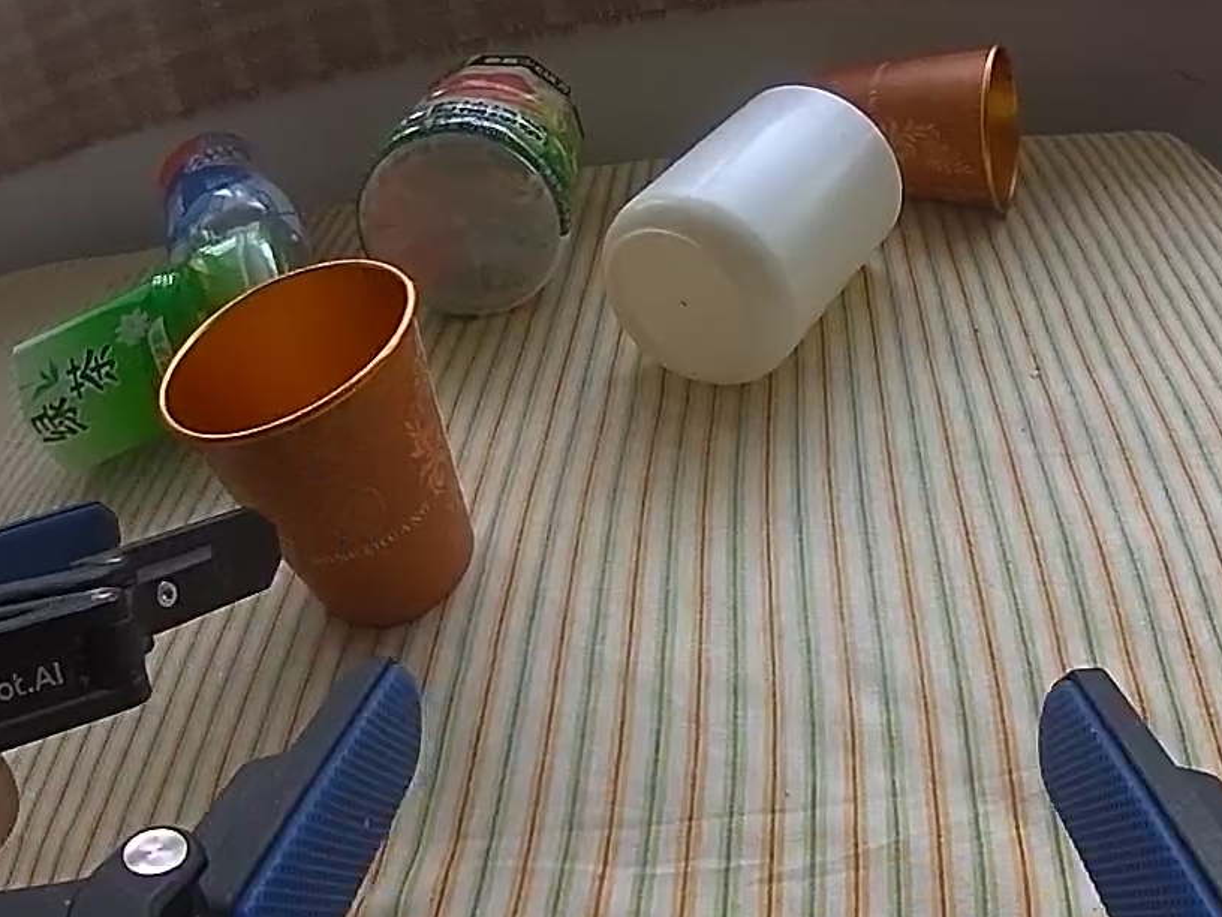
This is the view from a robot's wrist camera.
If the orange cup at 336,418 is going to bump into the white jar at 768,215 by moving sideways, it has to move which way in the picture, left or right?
right
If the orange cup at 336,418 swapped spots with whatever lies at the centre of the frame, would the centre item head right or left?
left
